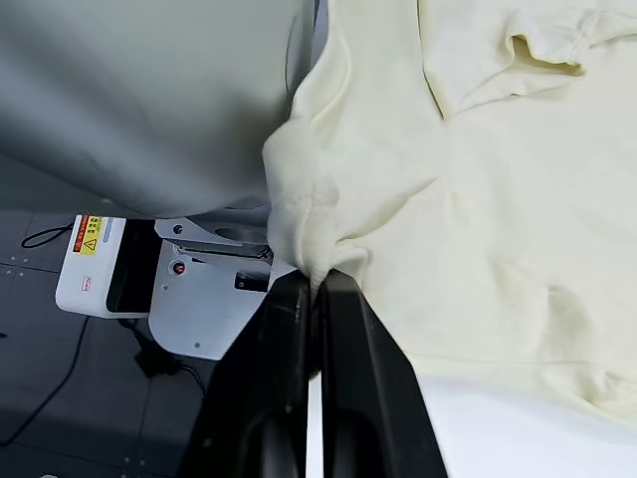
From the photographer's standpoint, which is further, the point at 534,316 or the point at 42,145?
the point at 534,316

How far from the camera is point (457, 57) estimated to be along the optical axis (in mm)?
190

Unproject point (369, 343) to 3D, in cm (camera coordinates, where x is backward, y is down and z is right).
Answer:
(-6.4, 1.9, 1.1)

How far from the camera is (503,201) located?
0.175 m

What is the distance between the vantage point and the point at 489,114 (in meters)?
0.188

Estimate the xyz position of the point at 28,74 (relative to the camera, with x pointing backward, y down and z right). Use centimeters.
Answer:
(-6.5, -4.0, -6.4)

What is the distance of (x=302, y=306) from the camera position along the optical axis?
0.238 ft

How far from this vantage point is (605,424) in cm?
15.0

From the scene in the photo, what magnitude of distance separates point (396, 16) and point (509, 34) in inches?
2.90

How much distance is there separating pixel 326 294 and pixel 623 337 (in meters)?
0.184

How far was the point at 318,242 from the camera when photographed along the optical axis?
82 mm

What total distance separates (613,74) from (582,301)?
0.514ft

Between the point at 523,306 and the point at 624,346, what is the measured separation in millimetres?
57

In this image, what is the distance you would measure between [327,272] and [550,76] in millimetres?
220

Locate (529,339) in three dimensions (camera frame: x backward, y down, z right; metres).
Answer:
(-0.156, 0.043, 0.110)

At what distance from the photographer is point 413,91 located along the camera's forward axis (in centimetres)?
18.5

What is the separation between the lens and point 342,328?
6.7cm

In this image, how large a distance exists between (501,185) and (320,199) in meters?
0.143

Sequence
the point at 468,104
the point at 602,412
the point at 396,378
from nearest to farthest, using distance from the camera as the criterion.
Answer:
the point at 396,378, the point at 602,412, the point at 468,104

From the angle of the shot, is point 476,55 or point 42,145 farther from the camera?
point 476,55

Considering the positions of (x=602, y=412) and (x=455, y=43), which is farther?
(x=455, y=43)

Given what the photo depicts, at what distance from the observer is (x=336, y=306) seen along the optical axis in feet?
0.234

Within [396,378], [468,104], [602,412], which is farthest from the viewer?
[468,104]
